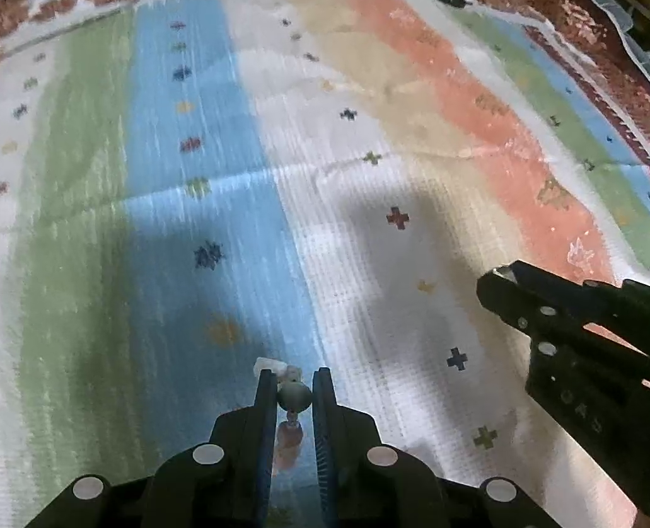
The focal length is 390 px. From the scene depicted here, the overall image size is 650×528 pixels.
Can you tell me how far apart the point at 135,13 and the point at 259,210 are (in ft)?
1.354

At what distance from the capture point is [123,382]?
0.202 meters

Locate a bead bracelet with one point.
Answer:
(292, 397)

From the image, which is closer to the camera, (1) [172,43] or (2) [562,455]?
(2) [562,455]

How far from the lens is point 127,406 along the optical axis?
0.643ft

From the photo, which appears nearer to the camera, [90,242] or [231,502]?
[231,502]

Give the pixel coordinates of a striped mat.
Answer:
(186,175)

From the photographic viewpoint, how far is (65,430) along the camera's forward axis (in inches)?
6.98

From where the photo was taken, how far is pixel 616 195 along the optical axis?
39.5cm

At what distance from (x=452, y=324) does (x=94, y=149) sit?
327 millimetres

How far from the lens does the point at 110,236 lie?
0.251 m

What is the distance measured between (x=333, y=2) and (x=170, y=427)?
589 millimetres

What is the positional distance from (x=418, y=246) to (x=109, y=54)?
0.410 metres

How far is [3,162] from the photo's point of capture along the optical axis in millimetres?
267

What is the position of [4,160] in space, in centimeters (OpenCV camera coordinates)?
(-30.4, -10.7, 26.8)

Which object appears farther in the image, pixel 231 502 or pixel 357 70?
pixel 357 70

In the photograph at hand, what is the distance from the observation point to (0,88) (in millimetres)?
318

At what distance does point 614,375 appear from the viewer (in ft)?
0.319

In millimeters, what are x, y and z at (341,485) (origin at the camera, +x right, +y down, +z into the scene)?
(4, 45, 70)
